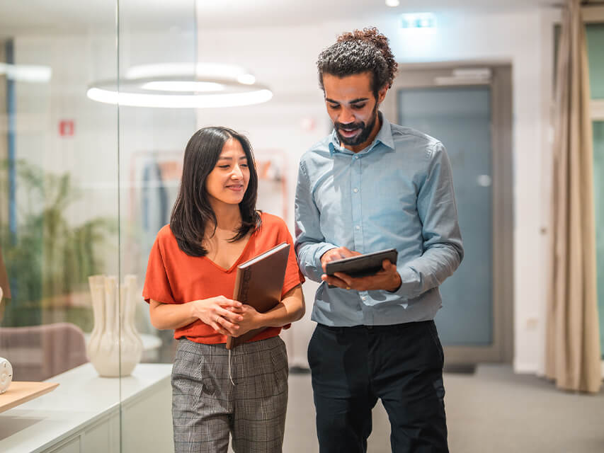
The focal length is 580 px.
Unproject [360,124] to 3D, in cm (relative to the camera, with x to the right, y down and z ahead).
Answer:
(15, -26, 148)

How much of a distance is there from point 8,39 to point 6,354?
973mm

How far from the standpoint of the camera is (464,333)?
15.8ft

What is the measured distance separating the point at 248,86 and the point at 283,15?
2.04ft

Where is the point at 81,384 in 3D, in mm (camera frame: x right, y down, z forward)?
(-794, 569, 2090)

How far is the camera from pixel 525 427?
327 centimetres

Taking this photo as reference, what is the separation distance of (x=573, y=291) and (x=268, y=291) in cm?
327

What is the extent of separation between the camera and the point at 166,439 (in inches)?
89.9

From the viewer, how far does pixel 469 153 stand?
189 inches

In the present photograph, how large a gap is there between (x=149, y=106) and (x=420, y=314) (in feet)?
5.62

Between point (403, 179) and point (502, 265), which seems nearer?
point (403, 179)

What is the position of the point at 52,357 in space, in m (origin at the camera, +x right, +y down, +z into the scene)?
(-0.88, 0.46, 2.05)

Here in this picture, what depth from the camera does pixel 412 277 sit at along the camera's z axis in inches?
54.4

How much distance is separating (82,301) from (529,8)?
12.9 ft

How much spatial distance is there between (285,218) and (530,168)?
1996 mm

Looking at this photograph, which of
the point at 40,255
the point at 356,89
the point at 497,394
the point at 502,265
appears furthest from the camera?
the point at 502,265

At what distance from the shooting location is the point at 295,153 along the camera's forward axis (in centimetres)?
486

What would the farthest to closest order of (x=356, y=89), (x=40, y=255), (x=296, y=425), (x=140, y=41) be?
(x=296, y=425)
(x=140, y=41)
(x=40, y=255)
(x=356, y=89)

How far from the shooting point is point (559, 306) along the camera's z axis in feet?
13.5

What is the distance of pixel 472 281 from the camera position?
4.80 meters

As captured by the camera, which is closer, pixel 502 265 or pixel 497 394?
pixel 497 394

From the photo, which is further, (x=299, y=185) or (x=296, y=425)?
(x=296, y=425)

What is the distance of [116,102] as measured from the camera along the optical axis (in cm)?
229
